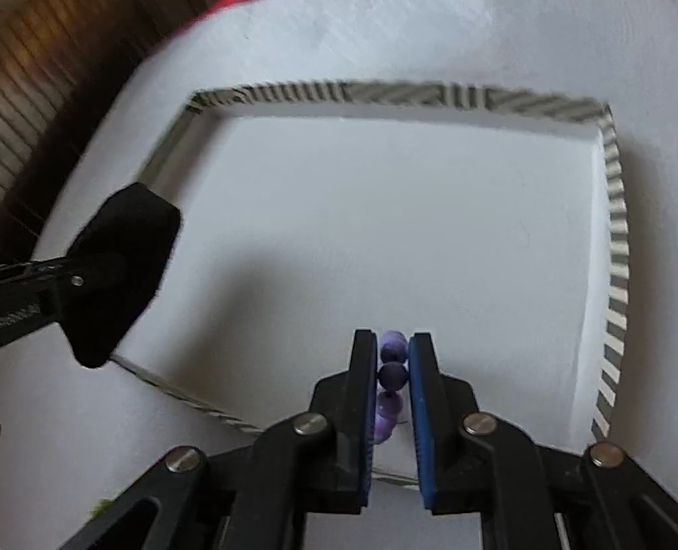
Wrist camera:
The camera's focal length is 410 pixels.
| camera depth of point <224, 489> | 6.6 cm |
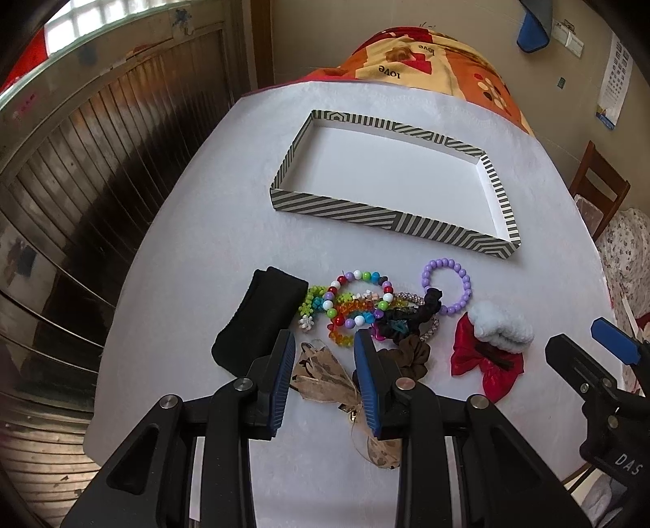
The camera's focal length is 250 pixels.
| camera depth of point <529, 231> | 31.9 cm |
